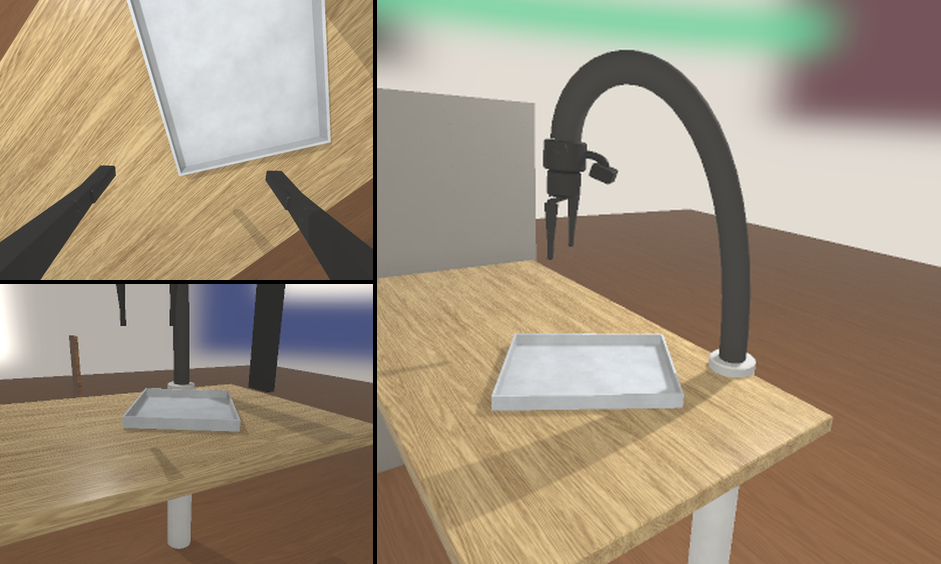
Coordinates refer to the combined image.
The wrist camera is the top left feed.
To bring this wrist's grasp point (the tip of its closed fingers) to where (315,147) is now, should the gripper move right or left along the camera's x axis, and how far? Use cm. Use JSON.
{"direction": "right", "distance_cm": 21.6}

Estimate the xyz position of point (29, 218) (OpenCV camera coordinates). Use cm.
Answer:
(-30.8, 15.3, 41.6)

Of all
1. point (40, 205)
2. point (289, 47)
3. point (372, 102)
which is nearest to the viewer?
point (289, 47)

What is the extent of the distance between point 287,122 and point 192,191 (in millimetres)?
202

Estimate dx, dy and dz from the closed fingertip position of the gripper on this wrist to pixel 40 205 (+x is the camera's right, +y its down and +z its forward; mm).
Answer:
(-281, 101, 255)

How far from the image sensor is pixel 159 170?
380mm

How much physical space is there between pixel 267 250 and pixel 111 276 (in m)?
0.336

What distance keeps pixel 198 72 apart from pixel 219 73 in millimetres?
32

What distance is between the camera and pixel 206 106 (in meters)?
0.340

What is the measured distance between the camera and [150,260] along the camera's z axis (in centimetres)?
44.8

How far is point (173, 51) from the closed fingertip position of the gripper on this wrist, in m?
0.225

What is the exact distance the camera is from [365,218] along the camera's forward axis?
1.137 meters

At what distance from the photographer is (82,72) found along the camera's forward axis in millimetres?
327

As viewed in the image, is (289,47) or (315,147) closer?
(289,47)

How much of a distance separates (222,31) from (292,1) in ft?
0.331

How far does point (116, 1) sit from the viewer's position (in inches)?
11.68

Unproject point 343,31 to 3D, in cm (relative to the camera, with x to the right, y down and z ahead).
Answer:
(22.4, -15.6, 30.6)

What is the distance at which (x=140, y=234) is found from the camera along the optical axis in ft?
1.396

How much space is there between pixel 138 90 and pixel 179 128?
8.9 cm

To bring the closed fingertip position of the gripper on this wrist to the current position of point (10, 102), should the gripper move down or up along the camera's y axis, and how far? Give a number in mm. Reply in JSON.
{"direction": "up", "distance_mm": 83}

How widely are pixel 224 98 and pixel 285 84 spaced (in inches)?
3.74

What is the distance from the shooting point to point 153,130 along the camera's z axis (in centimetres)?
35.6

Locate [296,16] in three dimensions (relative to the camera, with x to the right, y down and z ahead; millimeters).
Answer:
(153, -172, 298)

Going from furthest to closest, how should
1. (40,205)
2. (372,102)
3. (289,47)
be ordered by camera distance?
(40,205), (372,102), (289,47)

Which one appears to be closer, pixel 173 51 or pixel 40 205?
pixel 173 51

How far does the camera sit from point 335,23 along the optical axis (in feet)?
0.994

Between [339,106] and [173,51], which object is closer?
[173,51]
